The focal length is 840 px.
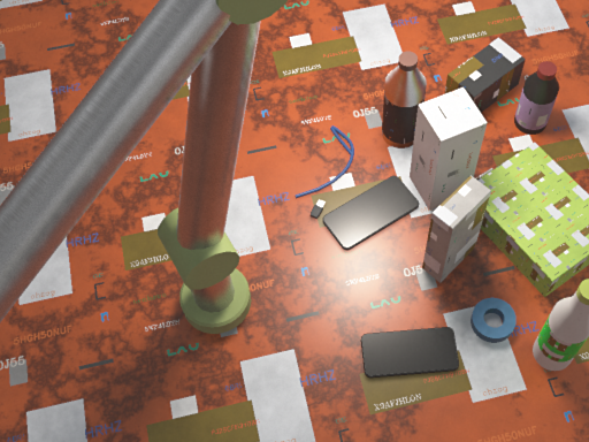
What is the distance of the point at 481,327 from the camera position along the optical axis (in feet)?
4.17

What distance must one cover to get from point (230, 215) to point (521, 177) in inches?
19.05

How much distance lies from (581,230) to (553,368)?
0.22 m

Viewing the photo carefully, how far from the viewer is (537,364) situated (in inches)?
49.56

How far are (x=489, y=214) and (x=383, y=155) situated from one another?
0.754ft

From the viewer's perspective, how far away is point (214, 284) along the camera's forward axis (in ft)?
3.98

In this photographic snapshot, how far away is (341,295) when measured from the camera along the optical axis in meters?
1.33

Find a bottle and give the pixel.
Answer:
[567,327]

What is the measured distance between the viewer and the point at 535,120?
1423 mm

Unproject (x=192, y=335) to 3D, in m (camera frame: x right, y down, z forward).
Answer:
(-0.158, 0.178, 1.312)

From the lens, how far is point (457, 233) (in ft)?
3.96

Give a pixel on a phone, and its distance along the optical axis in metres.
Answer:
[410, 352], 1.270 metres

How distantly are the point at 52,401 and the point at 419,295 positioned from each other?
1.912 feet

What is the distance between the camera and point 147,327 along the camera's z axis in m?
1.32

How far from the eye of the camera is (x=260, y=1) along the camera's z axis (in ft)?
2.55

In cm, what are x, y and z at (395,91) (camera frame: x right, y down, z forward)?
(16.2, -20.7, 133.9)
